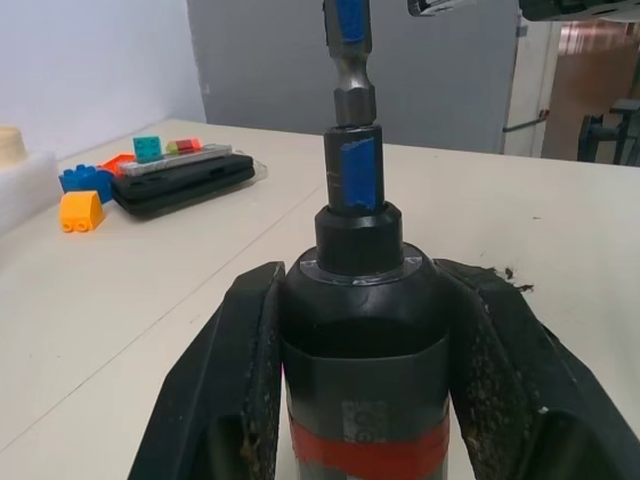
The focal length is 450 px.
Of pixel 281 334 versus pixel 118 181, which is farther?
pixel 118 181

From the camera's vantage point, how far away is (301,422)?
0.284 ft

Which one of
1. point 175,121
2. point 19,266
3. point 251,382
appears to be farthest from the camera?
point 175,121

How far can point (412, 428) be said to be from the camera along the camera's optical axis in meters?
0.080

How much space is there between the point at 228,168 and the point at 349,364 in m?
0.474

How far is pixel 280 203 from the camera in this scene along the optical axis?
0.492 m

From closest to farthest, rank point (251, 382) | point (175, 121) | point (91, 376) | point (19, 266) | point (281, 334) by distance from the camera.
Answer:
point (251, 382) → point (281, 334) → point (91, 376) → point (19, 266) → point (175, 121)

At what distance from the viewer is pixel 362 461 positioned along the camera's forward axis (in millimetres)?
82

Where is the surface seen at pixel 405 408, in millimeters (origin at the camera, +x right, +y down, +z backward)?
(15, 29, -78)

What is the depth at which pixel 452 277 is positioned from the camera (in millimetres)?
83

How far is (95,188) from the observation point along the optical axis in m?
0.502

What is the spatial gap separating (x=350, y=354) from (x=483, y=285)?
2.6 cm

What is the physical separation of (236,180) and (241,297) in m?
0.466

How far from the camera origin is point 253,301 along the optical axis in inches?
3.03

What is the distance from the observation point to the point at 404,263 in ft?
0.272

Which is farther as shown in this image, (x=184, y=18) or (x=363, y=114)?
(x=184, y=18)

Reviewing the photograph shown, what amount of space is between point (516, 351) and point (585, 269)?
0.330m

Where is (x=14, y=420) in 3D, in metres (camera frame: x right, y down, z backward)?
(-0.171, 0.101, -0.251)

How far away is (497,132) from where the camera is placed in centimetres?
79.5

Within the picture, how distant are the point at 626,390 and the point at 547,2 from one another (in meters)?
0.223

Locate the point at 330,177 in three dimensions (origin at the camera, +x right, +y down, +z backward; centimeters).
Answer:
(0.2, -1.1, -8.0)

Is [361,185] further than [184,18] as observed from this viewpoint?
No

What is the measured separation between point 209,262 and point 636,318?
0.320 meters
